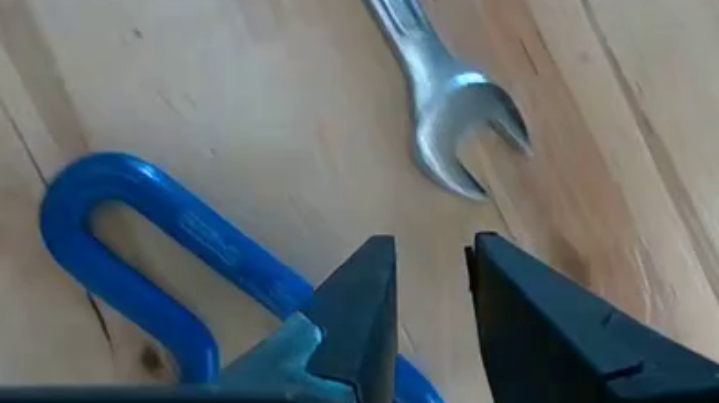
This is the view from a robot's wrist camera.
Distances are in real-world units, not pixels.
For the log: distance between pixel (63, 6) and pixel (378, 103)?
7.2cm
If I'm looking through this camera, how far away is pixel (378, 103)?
14.1cm
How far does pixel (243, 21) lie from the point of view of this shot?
13.4cm
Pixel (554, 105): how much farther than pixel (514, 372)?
6.8cm
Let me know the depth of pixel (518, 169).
14.9cm
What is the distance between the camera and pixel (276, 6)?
13.5cm
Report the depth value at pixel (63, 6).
12.6cm
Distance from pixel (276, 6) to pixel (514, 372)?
9.5cm
